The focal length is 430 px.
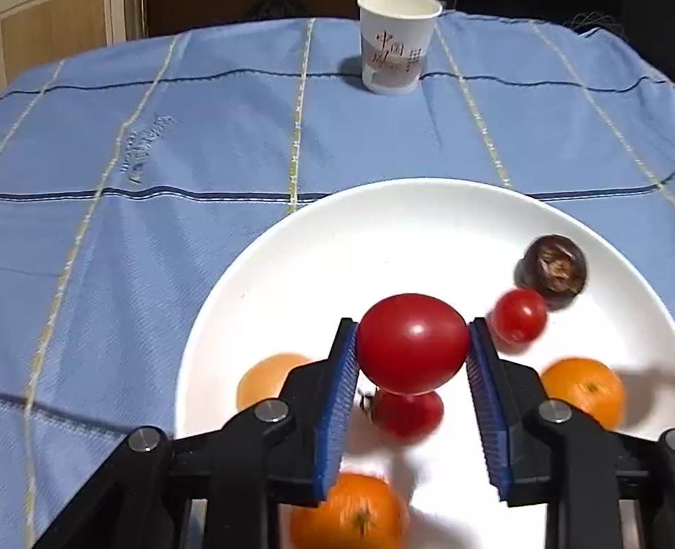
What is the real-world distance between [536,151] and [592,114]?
0.388ft

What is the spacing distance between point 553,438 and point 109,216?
296 mm

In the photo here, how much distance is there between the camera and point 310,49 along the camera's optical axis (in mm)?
403

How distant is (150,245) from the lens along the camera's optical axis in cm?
25.8

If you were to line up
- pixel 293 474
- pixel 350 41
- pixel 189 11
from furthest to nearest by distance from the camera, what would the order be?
1. pixel 189 11
2. pixel 350 41
3. pixel 293 474

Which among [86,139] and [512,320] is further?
[86,139]

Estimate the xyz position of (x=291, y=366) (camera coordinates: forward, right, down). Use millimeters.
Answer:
(178, -20, 39)

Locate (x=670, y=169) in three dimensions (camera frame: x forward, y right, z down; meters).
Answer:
(0.294, 0.304, -0.091)

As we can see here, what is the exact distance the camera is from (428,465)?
0.182 meters

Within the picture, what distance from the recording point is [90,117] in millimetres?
342

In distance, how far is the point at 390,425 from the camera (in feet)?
0.569

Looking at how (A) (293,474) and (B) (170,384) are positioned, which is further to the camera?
(B) (170,384)

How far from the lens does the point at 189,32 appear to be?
1.387 ft

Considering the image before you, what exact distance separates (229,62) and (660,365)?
0.448 m

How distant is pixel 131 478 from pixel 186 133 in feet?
1.017

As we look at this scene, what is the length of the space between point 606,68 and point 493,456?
55.4 cm

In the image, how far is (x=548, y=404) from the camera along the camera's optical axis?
79 millimetres

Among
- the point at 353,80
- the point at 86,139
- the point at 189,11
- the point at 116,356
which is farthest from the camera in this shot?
the point at 189,11

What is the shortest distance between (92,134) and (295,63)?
0.212 meters

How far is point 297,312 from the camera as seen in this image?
0.711 ft

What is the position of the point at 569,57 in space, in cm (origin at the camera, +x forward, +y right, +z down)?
(42.4, 28.5, -27.1)

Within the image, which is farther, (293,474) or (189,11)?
(189,11)

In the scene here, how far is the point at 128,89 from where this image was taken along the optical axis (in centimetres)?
36.8
